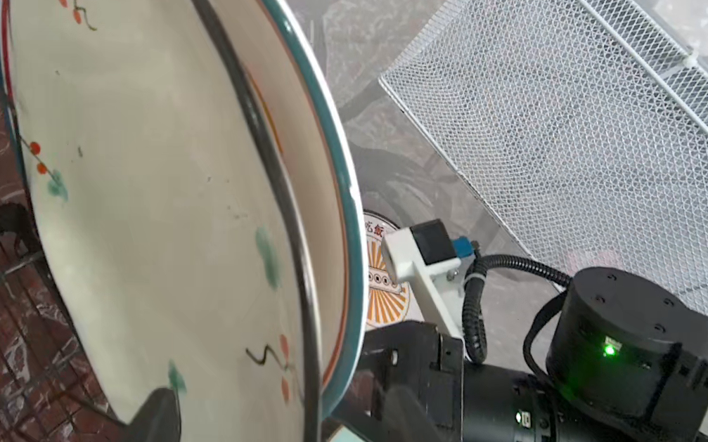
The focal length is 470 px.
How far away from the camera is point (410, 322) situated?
293 mm

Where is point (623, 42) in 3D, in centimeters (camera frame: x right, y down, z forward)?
(23.5, -15.2, 44.3)

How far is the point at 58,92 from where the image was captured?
0.519 ft

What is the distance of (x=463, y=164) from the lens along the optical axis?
60.3 cm

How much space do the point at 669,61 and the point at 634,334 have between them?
0.277 m

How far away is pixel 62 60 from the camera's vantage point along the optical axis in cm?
14.7

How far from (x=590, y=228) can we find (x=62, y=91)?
1.759 ft

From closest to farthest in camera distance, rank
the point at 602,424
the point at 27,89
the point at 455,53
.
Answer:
the point at 27,89, the point at 602,424, the point at 455,53

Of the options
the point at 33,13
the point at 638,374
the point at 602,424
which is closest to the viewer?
the point at 33,13

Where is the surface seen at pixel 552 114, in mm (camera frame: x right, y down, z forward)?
(204, -108, 525)

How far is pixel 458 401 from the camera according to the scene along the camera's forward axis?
0.959 feet

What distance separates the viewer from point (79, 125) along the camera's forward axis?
158mm

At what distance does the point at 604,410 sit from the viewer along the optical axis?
0.291 metres

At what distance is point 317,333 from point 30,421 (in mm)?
365

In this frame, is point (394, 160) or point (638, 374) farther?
point (394, 160)

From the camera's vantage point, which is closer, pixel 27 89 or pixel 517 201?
pixel 27 89

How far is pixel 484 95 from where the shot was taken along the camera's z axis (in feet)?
1.783

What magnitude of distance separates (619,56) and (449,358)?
0.323 m

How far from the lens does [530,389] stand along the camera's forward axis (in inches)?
12.69

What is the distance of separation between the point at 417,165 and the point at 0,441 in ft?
1.681

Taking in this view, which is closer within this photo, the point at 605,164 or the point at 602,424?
the point at 602,424

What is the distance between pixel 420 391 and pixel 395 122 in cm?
40.9

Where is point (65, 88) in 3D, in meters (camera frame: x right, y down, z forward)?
(-0.105, -0.045, 0.154)
